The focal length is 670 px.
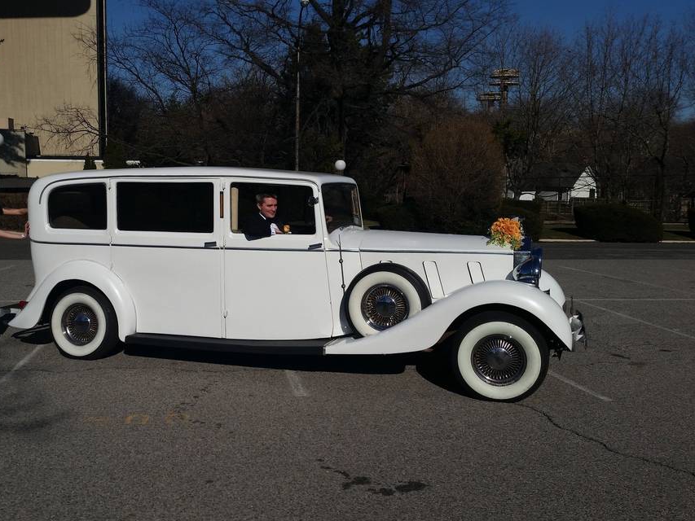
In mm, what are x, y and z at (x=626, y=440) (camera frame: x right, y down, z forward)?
(1929, 1249, 4626)

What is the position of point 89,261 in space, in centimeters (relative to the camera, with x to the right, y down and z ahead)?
(-246, 1, 645)

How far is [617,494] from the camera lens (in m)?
3.79

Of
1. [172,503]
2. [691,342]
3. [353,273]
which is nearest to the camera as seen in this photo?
[172,503]

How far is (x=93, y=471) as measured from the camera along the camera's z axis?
4026 mm

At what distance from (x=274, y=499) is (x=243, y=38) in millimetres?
24907

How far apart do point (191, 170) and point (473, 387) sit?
3153mm

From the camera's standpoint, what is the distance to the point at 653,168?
49.8 meters

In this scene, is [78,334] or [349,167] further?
[349,167]

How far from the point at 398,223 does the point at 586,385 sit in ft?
67.9

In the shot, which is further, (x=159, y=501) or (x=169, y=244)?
(x=169, y=244)

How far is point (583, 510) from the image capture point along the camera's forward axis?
3590 mm

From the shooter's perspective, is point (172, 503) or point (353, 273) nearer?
point (172, 503)

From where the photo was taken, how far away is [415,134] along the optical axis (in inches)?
1187

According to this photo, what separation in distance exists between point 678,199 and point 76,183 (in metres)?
44.0

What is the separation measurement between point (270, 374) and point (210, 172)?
194 cm

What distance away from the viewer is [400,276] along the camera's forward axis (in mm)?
5729

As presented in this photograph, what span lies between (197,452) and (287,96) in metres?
24.1

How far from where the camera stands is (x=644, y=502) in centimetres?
368

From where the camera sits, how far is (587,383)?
240 inches

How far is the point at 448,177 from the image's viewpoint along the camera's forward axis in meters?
24.3

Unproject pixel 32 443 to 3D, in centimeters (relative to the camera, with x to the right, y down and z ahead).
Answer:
(-208, 121, 448)

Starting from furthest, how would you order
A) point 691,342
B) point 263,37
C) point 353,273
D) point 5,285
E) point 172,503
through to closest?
point 263,37 → point 5,285 → point 691,342 → point 353,273 → point 172,503
